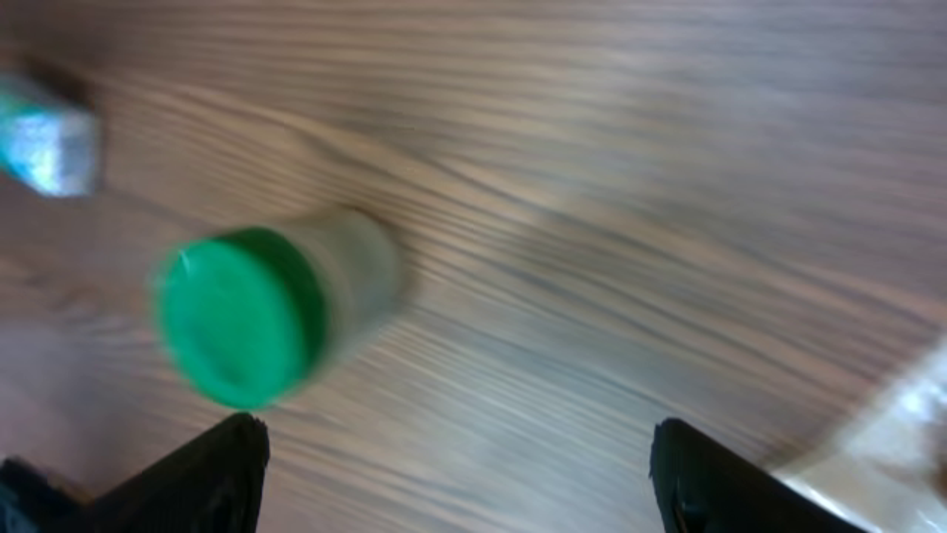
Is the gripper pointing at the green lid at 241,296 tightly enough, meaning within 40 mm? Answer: no
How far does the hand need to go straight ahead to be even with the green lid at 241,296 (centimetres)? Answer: 6.4 cm
